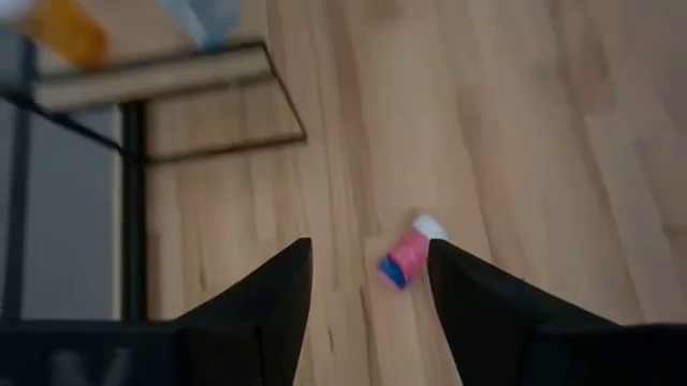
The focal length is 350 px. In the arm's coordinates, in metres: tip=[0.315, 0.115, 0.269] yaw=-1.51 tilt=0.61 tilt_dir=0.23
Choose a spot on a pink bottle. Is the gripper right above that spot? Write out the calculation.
Pink bottle: pixel (402, 263)
Where the gripper would land: (388, 277)
Gap right in the picture ≈ 0.014 m
Gap up in the picture ≈ 0.013 m
Picture right, in the arm's axes = (cos(yaw), sin(yaw)) = (cos(-1.51), sin(-1.51)) = (0.061, -0.998)
Picture up, in the arm's axes = (-sin(yaw), cos(yaw)) = (0.998, 0.061)
Move = gap right * picture right + gap up * picture up = 0.014 * (0.061, -0.998) + 0.013 * (0.998, 0.061) = (0.014, -0.013) m
Target = tip + move = (0.315, 0.115) + (0.014, -0.013) = (0.329, 0.102) m
Distance to move = sqrt(0.014^2 + (-0.013)^2) = 0.019 m
Lined up (within 0.02 m)? 0.019 < 0.02, so yes
